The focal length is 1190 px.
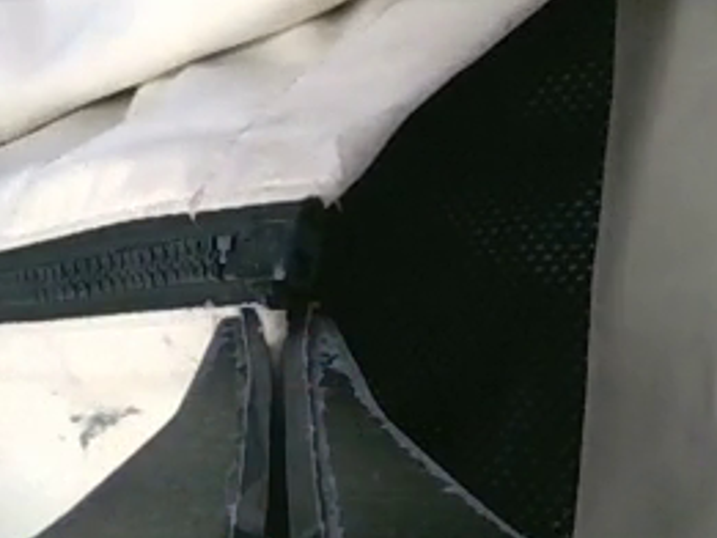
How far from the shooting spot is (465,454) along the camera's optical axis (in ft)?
0.683

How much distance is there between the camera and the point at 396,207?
0.732ft

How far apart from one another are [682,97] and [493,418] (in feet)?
0.217

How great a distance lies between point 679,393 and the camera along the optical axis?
0.201m

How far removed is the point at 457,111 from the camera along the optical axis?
226mm

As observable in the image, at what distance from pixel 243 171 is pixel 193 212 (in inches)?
0.40

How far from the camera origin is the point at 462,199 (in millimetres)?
222

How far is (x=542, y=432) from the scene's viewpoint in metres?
0.207

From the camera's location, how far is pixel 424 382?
0.212 metres

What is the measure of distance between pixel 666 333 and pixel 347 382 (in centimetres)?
10.0

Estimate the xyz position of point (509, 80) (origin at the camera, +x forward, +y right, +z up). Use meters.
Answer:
(0.226, 0.028, 0.036)

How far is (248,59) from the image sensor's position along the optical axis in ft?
0.761

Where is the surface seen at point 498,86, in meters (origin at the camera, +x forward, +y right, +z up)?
(0.226, 0.026, 0.035)

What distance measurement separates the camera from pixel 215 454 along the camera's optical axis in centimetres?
9.9

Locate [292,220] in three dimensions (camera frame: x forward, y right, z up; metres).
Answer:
(0.153, -0.009, 0.006)

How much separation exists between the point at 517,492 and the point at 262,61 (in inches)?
3.64
